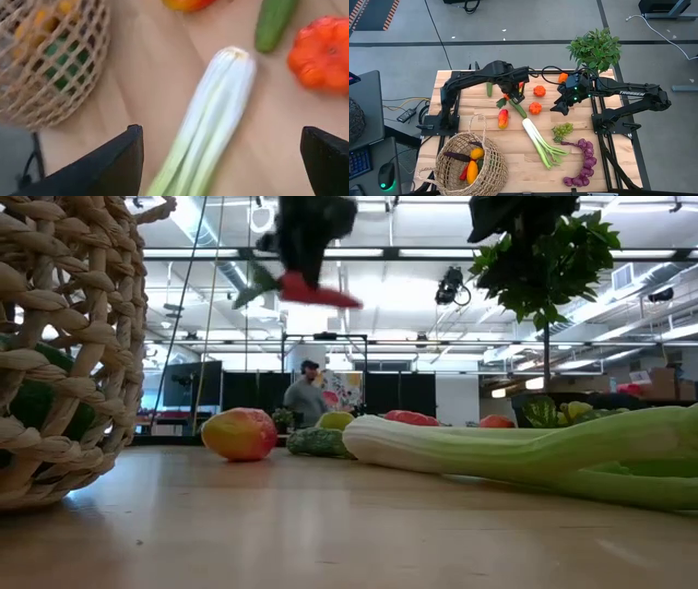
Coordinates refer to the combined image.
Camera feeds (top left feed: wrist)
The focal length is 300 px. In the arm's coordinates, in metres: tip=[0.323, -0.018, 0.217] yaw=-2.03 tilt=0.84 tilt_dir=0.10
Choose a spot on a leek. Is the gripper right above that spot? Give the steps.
Leek: at (201, 130)
Going straight down, the gripper lands at: (323, 167)
Gap right in the picture ≈ -0.117 m
Gap up in the picture ≈ 0.041 m
Picture right, in the arm's axes = (cos(yaw), sin(yaw)) = (cos(-2.03), sin(-2.03)) = (-0.443, -0.896)
Picture up, in the arm's axes = (-sin(yaw), cos(yaw)) = (0.896, -0.443)
Move = gap right × picture right + gap up × picture up = -0.117 × (-0.443, -0.896) + 0.041 × (0.896, -0.443) = (0.089, 0.087) m
New position = tip + move = (0.323, -0.018) + (0.089, 0.087) = (0.412, 0.069) m
Distance to move = √(0.089² + 0.087²) = 0.124 m
Lined up (within 0.02 m)? 0.124 ≥ 0.02, so no
